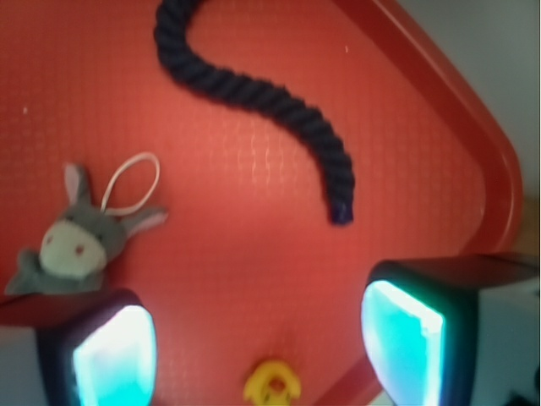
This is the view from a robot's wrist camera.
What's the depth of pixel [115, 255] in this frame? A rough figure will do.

Approximately 15 cm.

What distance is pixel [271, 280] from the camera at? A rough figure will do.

About 17 cm.

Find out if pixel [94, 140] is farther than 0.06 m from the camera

Yes.

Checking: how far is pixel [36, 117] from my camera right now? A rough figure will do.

15 cm.

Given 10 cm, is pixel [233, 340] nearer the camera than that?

No.

